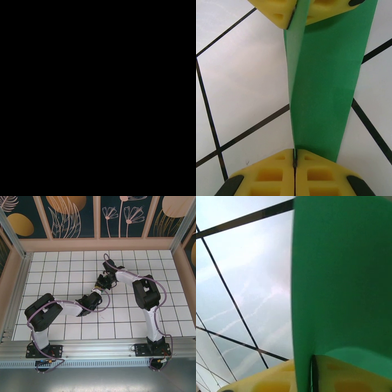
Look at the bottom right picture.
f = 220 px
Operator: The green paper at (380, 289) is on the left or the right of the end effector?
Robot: Right
